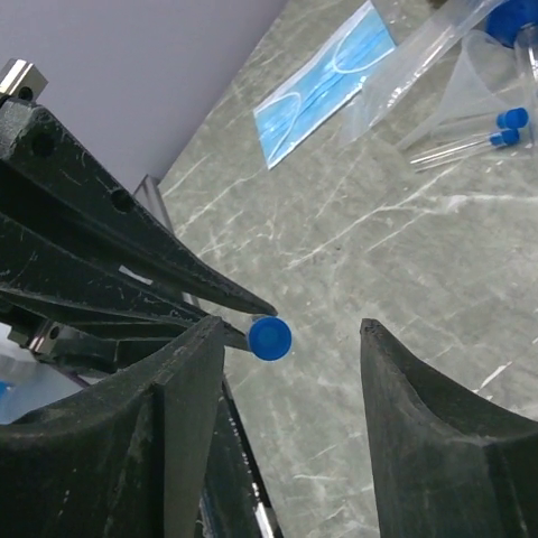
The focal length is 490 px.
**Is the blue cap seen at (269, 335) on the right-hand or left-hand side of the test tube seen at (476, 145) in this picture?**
Left.

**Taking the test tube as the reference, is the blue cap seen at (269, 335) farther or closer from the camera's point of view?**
Closer.

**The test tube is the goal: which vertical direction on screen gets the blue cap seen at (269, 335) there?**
Up.

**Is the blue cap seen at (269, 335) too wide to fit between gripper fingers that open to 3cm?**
No.

